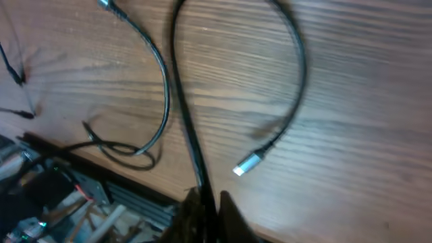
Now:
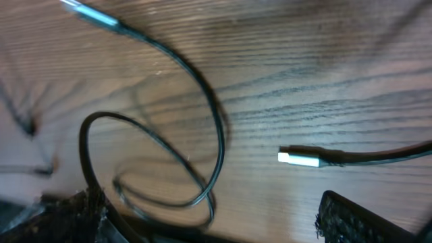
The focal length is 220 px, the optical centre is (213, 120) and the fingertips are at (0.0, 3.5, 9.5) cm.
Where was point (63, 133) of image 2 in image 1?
[47, 88]
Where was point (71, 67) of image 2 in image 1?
[57, 41]
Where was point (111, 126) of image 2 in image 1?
[83, 90]
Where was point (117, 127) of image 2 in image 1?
[87, 91]
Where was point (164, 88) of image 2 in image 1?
[121, 73]
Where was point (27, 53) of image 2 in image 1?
[24, 22]
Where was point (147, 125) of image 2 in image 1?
[107, 96]
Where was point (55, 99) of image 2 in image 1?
[43, 61]
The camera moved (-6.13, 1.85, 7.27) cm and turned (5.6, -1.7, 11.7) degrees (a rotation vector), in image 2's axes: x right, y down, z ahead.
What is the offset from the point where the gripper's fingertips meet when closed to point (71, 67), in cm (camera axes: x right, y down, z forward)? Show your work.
Match in image 1: (57, 41)
Lens distortion: small
Without the rotation = (57, 41) rotated by (-5.6, 1.7, -11.7) degrees = (60, 97)
Shift in y = 97 - 67 = 30 px
Pixels from centre = 97 - 120 = -23 px
Depth = (focal length * move down - pixels from centre * move ahead) / shift = (220 * 1.85 - (-23) * 7.27) / 30 = (407 - (-167.21)) / 30 = 574.21 / 30 = 19.1 cm
Right of the camera ~ -12.6 cm
Down from the camera ~ -4.7 cm
From the fingertips = (right, down, depth) - fingertips = (-12.6, -4.7, 19.1) - (0.0, 3.5, 9.5) = (-12.6, -8.2, 9.6) cm
Would closing now pinch that exact spot? no
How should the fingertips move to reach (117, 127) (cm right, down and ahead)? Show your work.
Match in image 1: (87, 91)
Lens distortion: small
Without the rotation = (87, 91) rotated by (-5.6, 1.7, -11.7) degrees = (95, 138)
Shift in x = 95 - 117 = -22 px
Pixels from centre = 95 - 213 = -118 px
Depth = (focal length * move right - pixels from centre * move ahead) / shift = (220 * (-6.13) - (-118) * 7.27) / (-22) = (-1348.6 - (-857.86)) / (-22) = -490.74 / (-22) = 22.3 cm
Right of the camera = (x - centre x) * depth / focal length = (117 - 213) * 22.3 / 220 = -9.7 cm
Down from the camera = (y - centre y) * depth / focal length = (127 - 120) * 22.3 / 220 = 0.7 cm
From the fingertips = (right, down, depth) - fingertips = (-9.7, 0.7, 22.3) - (0.0, 3.5, 9.5) = (-9.7, -2.8, 12.8) cm
Would closing now pinch that exact spot? no
